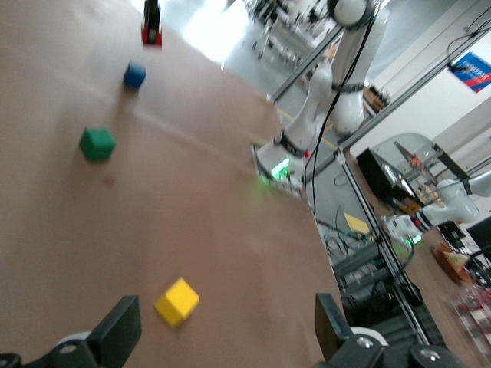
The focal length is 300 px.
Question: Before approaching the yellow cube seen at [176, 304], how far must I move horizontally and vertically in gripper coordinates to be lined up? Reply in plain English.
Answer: The alignment correction needed for the yellow cube seen at [176, 304] in the tool frame is 115 millimeters left and 174 millimeters down.

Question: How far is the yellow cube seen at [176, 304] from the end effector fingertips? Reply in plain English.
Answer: From the fingertips, the distance to the yellow cube seen at [176, 304] comes to 399 millimeters.

